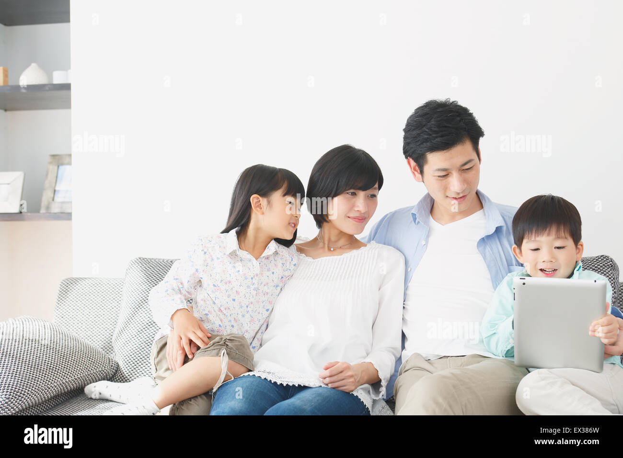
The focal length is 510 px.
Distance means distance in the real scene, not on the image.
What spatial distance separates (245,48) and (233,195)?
38.9 inches

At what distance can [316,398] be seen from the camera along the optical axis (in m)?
1.30

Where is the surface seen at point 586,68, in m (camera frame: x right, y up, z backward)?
(1.15, 0.67, -2.14)

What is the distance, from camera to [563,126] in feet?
7.11

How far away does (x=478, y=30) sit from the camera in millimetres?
2205

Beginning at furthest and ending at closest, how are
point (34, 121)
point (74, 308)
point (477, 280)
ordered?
point (34, 121)
point (74, 308)
point (477, 280)

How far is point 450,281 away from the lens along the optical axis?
168cm

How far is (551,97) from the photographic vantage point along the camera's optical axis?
217cm

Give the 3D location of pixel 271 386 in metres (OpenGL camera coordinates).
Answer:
(-0.11, -0.43, -1.42)

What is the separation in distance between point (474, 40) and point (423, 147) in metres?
0.79

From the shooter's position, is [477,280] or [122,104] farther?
[122,104]

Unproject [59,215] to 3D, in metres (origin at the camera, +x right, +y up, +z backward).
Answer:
(-1.28, 0.07, -2.61)

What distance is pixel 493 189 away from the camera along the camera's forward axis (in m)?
2.22

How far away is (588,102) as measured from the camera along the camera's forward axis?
7.04 ft

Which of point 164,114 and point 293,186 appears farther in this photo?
point 164,114

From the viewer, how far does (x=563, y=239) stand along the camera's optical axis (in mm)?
1459

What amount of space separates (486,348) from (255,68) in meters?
1.61

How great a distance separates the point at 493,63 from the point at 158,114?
5.12 feet

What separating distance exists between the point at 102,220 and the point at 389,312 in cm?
162

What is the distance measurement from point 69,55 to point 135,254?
1292 millimetres

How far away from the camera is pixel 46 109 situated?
2988 millimetres

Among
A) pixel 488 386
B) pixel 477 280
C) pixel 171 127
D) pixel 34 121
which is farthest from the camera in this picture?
pixel 34 121

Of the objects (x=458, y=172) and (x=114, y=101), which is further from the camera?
(x=114, y=101)
